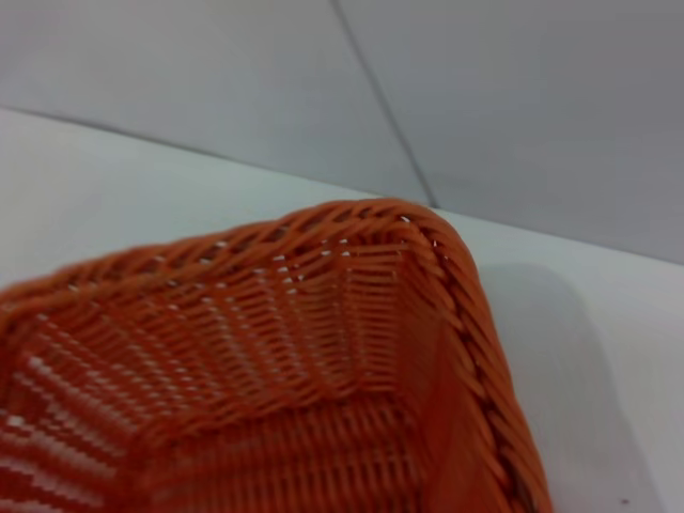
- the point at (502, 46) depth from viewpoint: 233mm
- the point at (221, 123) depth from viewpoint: 421mm
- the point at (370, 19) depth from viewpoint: 258mm
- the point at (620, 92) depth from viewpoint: 224mm
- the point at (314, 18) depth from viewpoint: 276mm
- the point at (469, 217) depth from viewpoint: 358mm
